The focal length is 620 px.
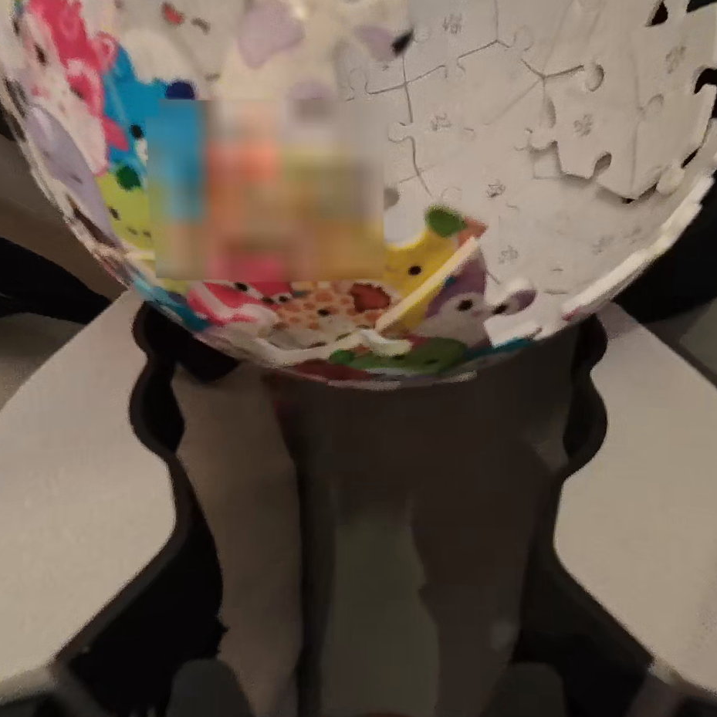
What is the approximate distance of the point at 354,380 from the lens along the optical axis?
0.320 feet

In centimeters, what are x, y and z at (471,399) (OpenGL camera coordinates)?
(3.5, -1.2, -18.9)

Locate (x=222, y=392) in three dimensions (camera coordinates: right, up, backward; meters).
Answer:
(-0.057, -0.014, -0.268)

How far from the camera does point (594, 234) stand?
0.106 m

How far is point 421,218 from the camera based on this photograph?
0.234ft

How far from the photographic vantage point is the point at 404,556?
0.208m

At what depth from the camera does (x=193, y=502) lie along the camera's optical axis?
80 mm

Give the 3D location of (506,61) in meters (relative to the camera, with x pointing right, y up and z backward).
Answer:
(0.032, 0.064, -0.132)

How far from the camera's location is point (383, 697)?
20.7 centimetres

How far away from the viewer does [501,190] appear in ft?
0.432

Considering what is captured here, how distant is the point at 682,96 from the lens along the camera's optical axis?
0.111 m

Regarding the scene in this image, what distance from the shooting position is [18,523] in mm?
75
